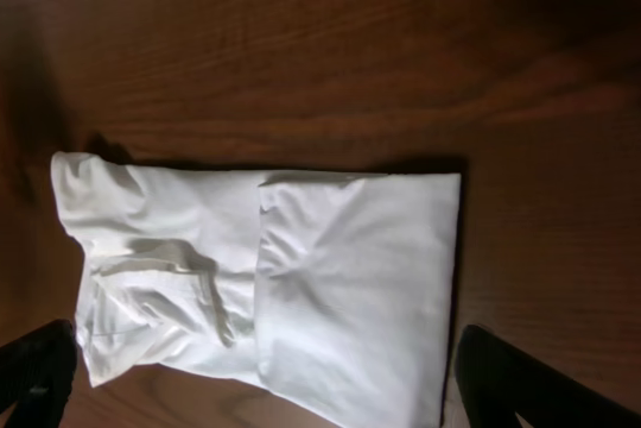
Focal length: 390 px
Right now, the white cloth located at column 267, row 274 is 20.8 centimeters from the gripper tips.
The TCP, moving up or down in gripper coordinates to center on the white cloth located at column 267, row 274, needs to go 9.8 centimeters down.
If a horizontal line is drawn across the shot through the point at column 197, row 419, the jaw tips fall above it.
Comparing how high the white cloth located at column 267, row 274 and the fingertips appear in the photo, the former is higher.
